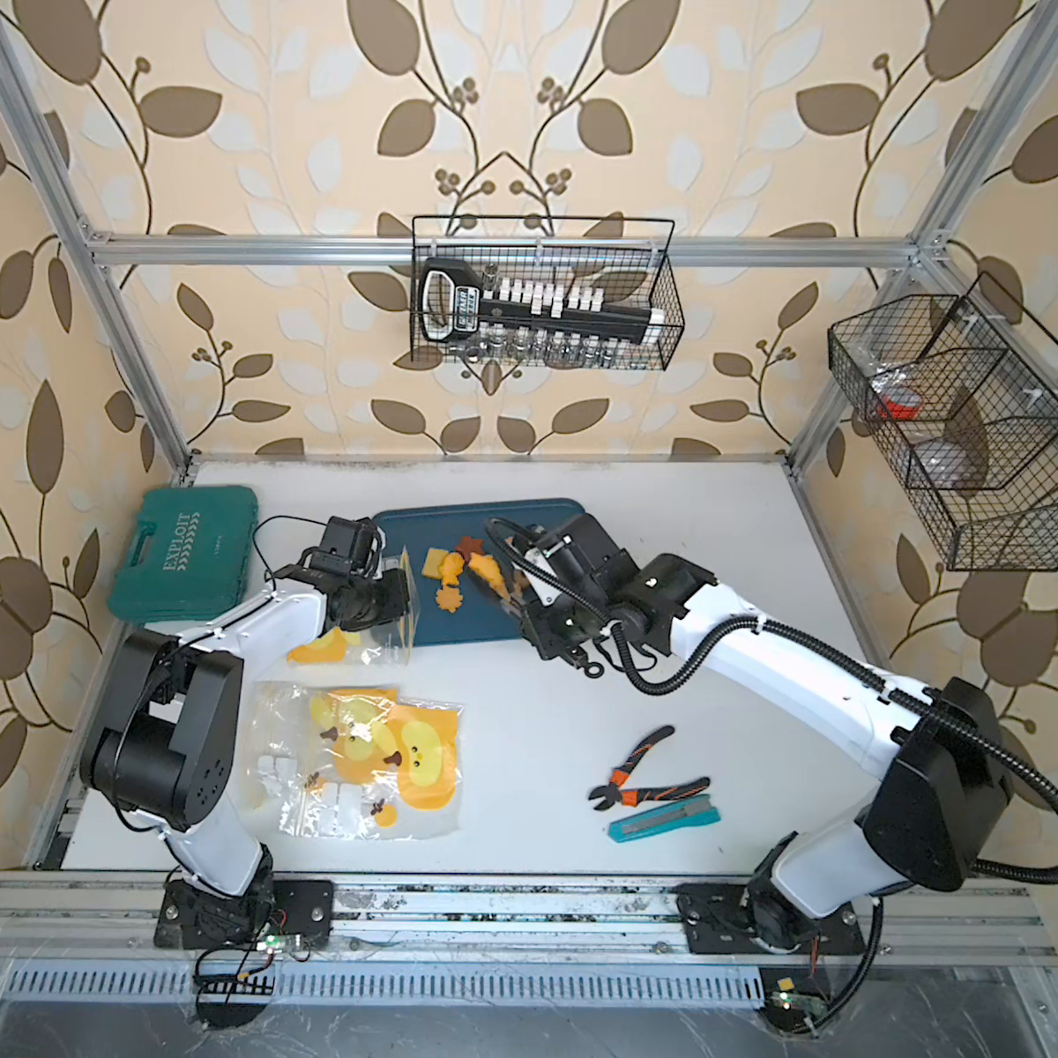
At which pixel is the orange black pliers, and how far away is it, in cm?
(616, 792), 83.9 cm
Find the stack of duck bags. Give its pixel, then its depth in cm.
(348, 763), 85.4 cm
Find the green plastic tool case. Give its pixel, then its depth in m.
(190, 548), 1.036 m
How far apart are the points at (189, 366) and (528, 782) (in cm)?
86.3
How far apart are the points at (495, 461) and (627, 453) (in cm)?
25.7
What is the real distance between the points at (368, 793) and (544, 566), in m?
0.40
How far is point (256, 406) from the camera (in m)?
1.18
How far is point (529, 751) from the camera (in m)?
0.87
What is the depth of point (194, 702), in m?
0.48
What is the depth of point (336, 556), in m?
0.75
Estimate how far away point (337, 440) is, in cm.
124.1
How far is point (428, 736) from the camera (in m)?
0.88
